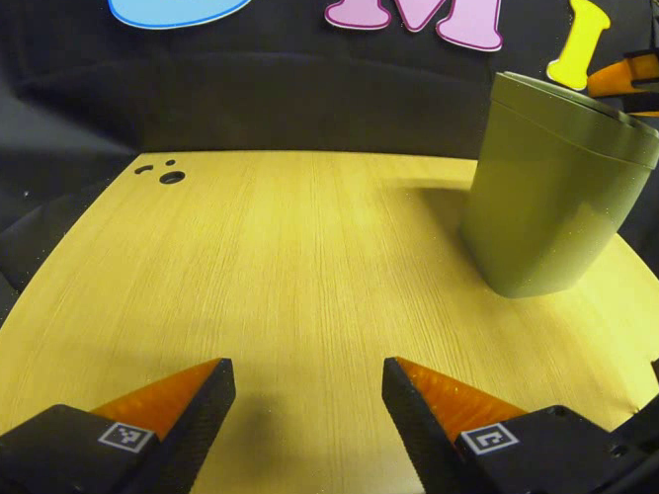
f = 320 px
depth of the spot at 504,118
Around 31.1 centimeters.
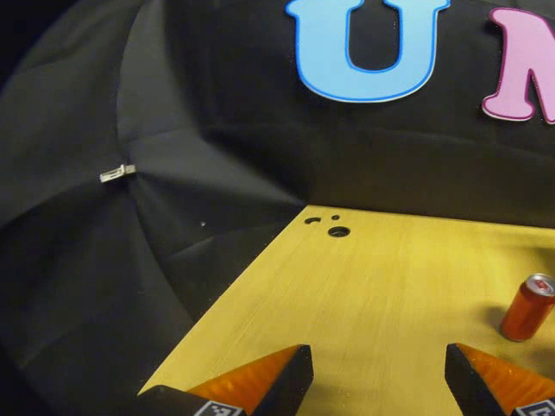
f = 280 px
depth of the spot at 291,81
Around 57.4 centimeters.
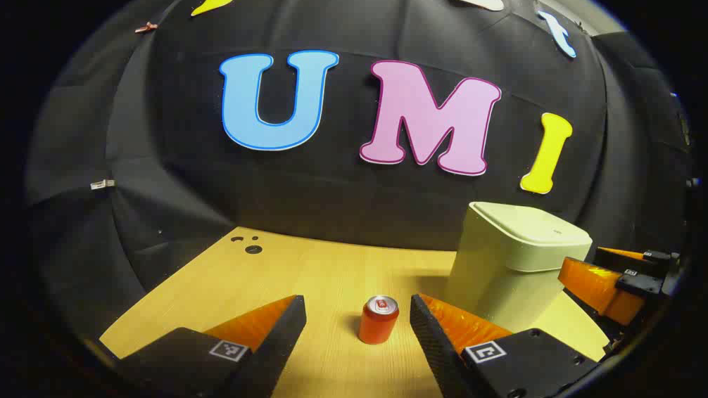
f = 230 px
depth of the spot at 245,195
Around 64.9 centimeters.
